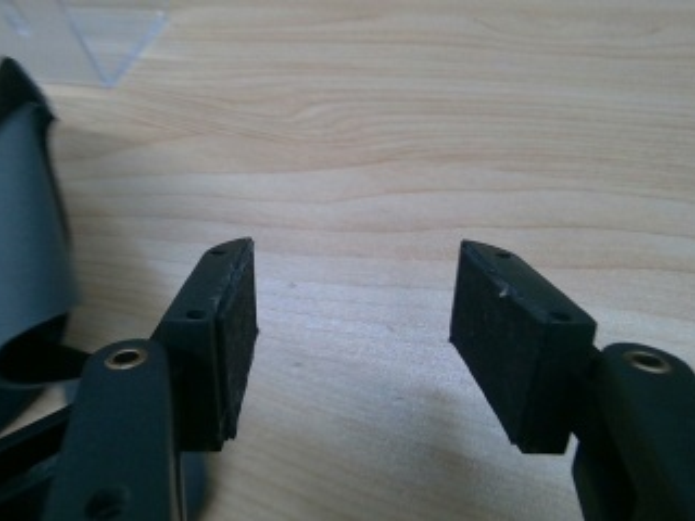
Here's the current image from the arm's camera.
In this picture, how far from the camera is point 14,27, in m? 0.196 m
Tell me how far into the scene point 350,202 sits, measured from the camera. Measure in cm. 16.7 cm
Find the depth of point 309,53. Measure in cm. 21.8 cm
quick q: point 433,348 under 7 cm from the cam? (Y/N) N
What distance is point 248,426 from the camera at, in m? 0.126 m
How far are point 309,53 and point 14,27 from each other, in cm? 13.0 cm
